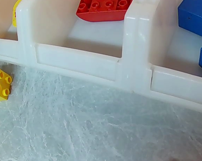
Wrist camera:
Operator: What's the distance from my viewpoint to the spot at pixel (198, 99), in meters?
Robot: 0.165 meters from the camera.
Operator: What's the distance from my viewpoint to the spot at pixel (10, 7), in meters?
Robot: 0.323 meters from the camera.
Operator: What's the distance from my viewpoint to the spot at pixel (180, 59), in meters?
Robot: 0.218 meters from the camera.
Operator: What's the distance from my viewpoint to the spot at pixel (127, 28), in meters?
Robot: 0.168 meters from the camera.
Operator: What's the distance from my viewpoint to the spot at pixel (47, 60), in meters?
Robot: 0.227 meters from the camera.
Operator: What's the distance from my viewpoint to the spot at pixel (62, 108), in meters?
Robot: 0.245 meters from the camera.
